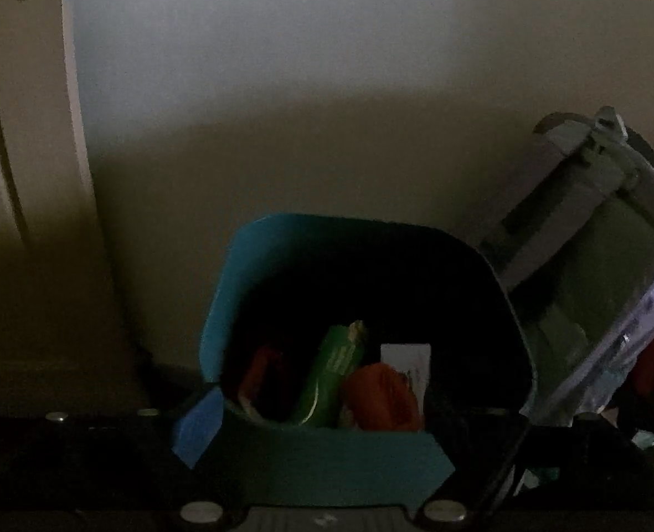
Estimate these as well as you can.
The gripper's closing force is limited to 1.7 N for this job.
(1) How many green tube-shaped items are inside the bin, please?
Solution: Just one
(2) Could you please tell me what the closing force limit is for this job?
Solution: 1.7 N
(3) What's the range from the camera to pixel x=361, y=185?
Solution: Roughly 63.3 centimetres.
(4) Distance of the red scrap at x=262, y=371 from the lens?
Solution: 42.3 centimetres.
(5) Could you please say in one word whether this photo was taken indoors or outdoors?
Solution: Indoors
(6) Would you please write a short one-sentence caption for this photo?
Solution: A teal bin holding a few colourful items stands against a plain wall in a dimly lit room.
